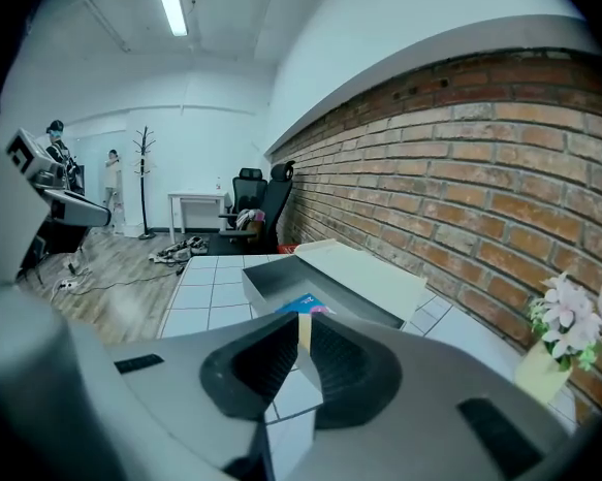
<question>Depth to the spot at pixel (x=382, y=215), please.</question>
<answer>52.8 centimeters</answer>
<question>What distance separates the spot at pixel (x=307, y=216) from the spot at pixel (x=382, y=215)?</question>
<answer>65.7 centimeters</answer>
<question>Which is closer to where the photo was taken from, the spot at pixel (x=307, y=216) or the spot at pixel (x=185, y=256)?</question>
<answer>the spot at pixel (x=307, y=216)</answer>
